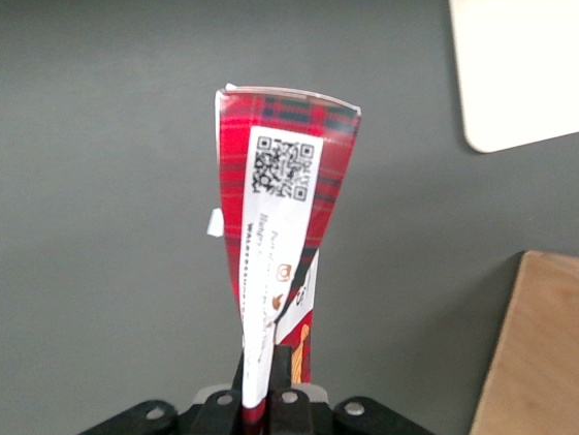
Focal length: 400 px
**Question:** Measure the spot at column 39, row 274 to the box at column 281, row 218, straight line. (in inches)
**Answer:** Approx. 23.0 inches

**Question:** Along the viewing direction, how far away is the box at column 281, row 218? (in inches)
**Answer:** Approx. 4.2 inches

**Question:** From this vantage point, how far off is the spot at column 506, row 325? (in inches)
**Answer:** Approx. 23.3 inches

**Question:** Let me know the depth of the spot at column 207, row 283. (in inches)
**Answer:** Approx. 22.8 inches

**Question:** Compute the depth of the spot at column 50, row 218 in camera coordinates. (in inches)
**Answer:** Approx. 21.6 inches

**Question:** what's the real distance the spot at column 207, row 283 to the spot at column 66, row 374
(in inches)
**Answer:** Approx. 10.4 inches

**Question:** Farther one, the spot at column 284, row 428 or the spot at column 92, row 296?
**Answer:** The spot at column 92, row 296

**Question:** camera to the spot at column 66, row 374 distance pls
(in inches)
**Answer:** Approx. 23.6 inches

